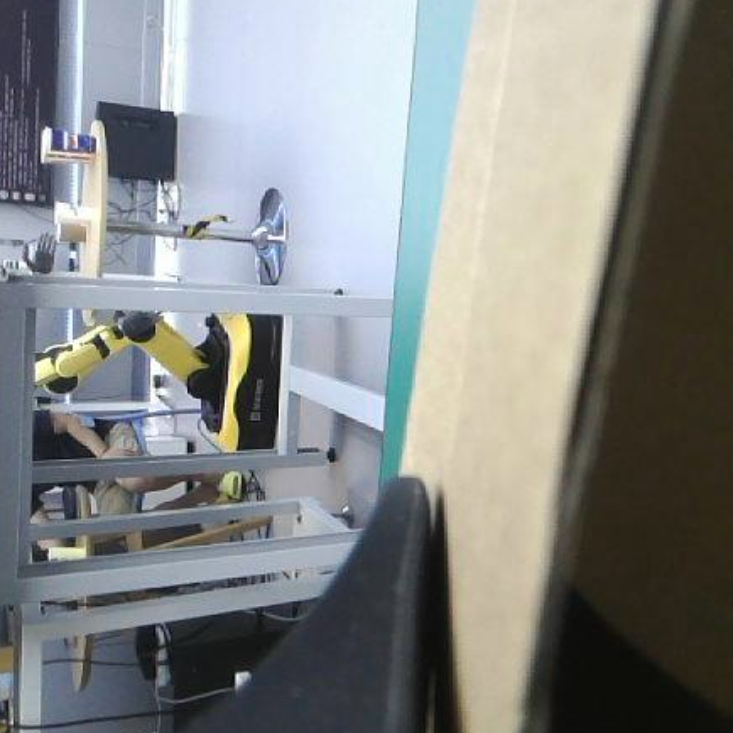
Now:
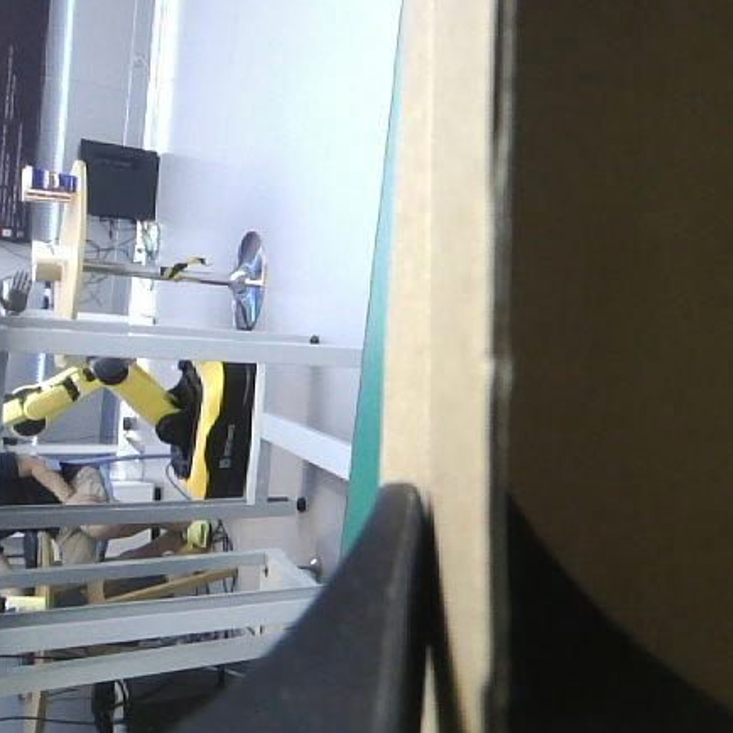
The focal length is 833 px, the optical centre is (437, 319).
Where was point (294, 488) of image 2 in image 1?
[324, 439]
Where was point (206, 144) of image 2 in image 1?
[223, 100]
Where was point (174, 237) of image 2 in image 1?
[195, 196]
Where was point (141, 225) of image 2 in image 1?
[161, 186]
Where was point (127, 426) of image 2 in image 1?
[157, 384]
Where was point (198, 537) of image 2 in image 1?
[232, 488]
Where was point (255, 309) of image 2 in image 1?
[279, 265]
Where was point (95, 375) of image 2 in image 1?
[124, 333]
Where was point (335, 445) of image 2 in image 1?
[363, 395]
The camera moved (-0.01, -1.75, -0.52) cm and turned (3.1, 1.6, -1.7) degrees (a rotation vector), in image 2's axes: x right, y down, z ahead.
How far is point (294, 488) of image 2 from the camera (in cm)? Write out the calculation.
Same point in image 1: (324, 439)
Lens distortion: small
With the camera's turn undone = (324, 439) rotated by (-3.1, -1.6, 1.7) degrees = (295, 482)
Disparity in y = 482 - 488 = -6 px, too small to triangulate
Depth by eye: about 254.8 cm
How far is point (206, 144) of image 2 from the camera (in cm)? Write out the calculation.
Same point in image 1: (223, 100)
Lens distortion: small
With the camera's turn undone = (223, 100) rotated by (-3.1, -1.6, 1.7) degrees = (207, 140)
Disparity in y = 140 - 144 = -4 px, too small to triangulate
Depth by eye: about 347.3 cm
